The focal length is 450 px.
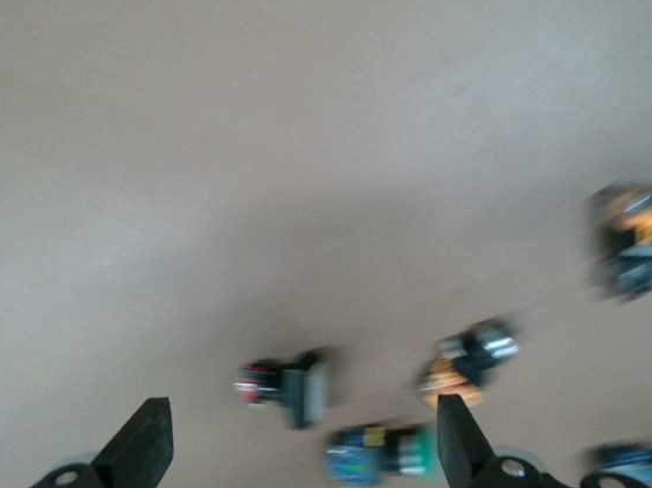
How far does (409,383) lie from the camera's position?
13.75 inches

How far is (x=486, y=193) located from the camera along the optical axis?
318mm

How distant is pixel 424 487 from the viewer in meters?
0.362

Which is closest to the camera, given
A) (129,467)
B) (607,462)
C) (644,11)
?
(129,467)

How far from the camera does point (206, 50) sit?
328 millimetres

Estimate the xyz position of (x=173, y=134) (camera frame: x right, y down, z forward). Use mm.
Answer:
(-115, -83, 342)

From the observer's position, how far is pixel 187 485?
15.43 inches

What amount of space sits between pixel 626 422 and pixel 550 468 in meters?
0.067

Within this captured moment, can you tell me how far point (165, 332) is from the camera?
370mm

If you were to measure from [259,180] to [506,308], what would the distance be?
20.6cm

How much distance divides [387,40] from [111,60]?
20.6cm

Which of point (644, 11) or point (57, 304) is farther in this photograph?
point (57, 304)

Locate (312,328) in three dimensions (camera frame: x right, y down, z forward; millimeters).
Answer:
(-10, 66, 352)

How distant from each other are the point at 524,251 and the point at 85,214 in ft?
1.107

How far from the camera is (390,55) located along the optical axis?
312mm

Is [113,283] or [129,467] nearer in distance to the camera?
[129,467]

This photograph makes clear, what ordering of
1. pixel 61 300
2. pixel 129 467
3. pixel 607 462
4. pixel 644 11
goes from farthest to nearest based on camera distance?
1. pixel 61 300
2. pixel 607 462
3. pixel 644 11
4. pixel 129 467

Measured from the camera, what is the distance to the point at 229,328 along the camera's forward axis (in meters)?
0.362

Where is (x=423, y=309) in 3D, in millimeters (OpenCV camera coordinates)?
(73, 49, 338)

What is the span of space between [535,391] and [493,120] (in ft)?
0.667

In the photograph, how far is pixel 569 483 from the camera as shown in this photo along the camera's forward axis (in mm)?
345

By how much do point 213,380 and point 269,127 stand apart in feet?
0.678

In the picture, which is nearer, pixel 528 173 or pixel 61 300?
pixel 528 173
